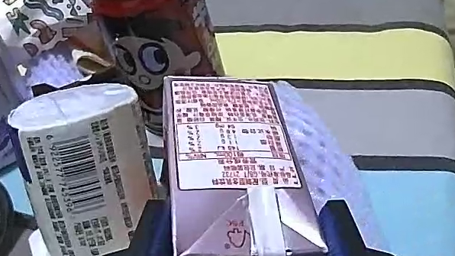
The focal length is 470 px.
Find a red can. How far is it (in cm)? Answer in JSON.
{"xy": [147, 0], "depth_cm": 18.8}
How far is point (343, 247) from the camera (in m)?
0.098
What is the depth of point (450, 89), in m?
0.227
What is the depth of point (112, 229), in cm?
14.2
